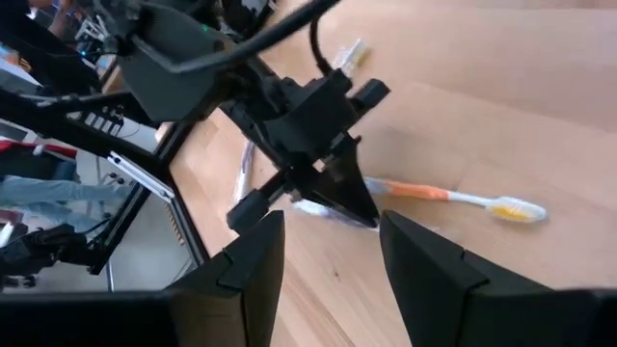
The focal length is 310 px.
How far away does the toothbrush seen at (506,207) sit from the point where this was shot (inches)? 8.9 inches.
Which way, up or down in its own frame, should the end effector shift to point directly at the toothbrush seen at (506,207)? Down.
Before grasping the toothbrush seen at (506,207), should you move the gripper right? Yep.
